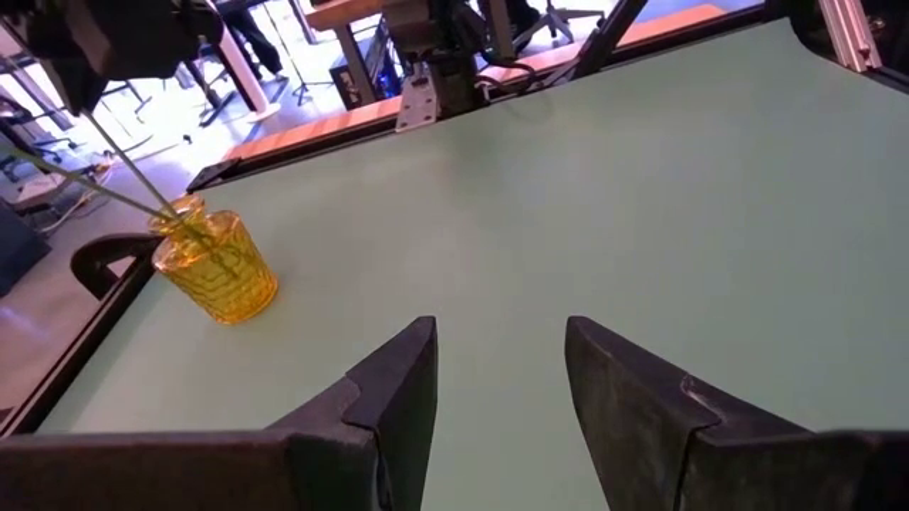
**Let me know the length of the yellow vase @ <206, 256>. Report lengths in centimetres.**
9.8cm

